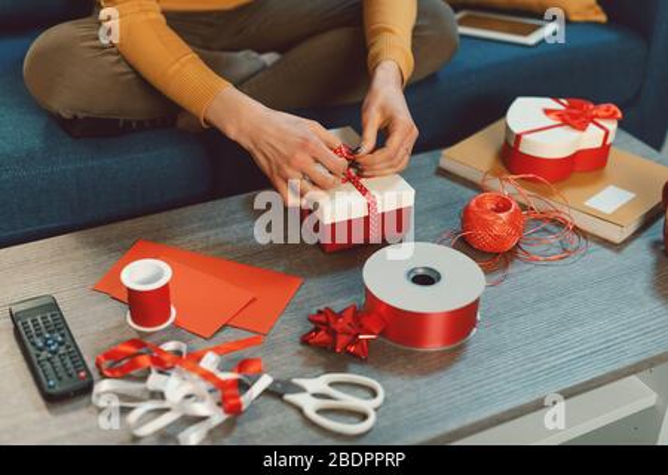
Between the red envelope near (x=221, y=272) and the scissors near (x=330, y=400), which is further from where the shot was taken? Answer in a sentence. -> Of the scissors near (x=330, y=400) and the red envelope near (x=221, y=272), the camera is farther from the red envelope.
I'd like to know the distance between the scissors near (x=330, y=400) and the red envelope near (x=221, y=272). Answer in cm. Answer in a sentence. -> The estimated distance from the red envelope near (x=221, y=272) to the scissors near (x=330, y=400) is 23.3 cm.
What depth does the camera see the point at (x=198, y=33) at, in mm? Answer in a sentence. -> The distance from the camera to the point at (x=198, y=33) is 1635 mm.
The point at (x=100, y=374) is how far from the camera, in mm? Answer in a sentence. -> The depth of the point at (x=100, y=374) is 1153 mm.
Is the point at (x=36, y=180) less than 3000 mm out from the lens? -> Yes.
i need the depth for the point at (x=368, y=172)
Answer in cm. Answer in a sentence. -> The point at (x=368, y=172) has a depth from the camera of 135.9 cm.
